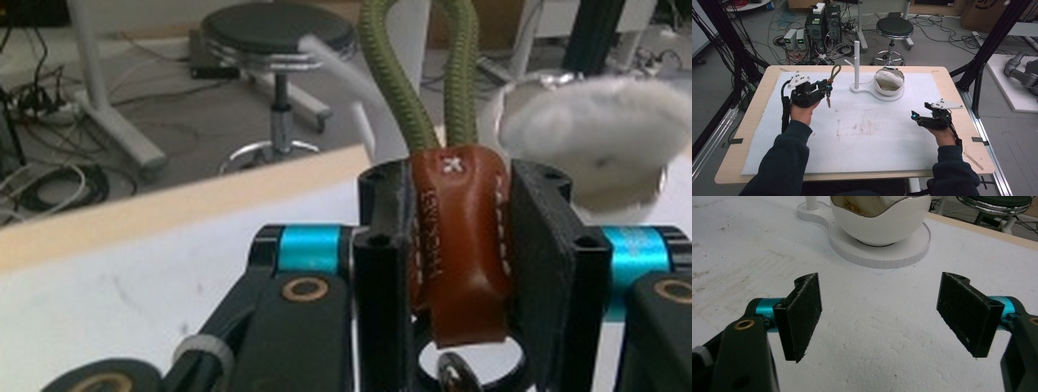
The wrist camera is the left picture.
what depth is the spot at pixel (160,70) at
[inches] 86.2 in
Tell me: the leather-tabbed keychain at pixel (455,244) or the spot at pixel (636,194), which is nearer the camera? the leather-tabbed keychain at pixel (455,244)
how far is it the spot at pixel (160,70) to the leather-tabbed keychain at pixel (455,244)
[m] 2.272 m
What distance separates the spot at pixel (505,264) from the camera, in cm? 9.7 cm
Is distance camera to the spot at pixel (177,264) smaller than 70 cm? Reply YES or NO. YES
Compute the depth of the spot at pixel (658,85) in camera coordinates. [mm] 291 mm
